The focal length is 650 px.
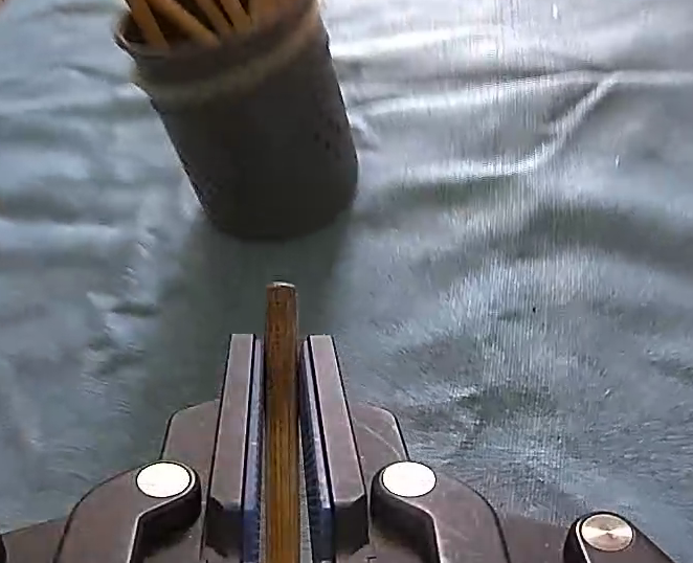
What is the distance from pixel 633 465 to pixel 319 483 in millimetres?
155

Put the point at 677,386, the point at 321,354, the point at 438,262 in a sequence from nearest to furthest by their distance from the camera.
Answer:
the point at 321,354
the point at 677,386
the point at 438,262

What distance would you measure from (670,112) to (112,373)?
286mm

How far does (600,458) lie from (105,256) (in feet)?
0.768

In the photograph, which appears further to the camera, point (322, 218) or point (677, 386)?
point (322, 218)

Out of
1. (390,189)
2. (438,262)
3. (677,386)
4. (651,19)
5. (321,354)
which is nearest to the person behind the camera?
(321,354)

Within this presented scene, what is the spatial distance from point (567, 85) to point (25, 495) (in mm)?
315

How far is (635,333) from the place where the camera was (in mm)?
225

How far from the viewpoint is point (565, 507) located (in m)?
0.195

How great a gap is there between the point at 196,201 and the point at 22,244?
10.0 centimetres

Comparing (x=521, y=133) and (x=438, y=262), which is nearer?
(x=438, y=262)

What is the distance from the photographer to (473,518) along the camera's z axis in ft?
0.251

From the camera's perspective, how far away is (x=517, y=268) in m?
0.252

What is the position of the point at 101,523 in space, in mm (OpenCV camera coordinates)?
(-29, 31, 71)

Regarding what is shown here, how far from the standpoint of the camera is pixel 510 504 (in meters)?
0.200

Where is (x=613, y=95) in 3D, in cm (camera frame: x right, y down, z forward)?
(13.8, -8.9, 29.6)

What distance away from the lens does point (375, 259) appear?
268 millimetres

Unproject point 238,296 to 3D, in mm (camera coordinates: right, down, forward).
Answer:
(-45, 7, 269)

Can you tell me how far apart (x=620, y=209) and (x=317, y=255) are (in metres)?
0.132

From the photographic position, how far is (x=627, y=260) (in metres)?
0.243

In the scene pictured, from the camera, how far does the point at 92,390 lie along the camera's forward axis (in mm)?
252

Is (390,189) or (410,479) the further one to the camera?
(390,189)

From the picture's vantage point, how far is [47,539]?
0.072 meters
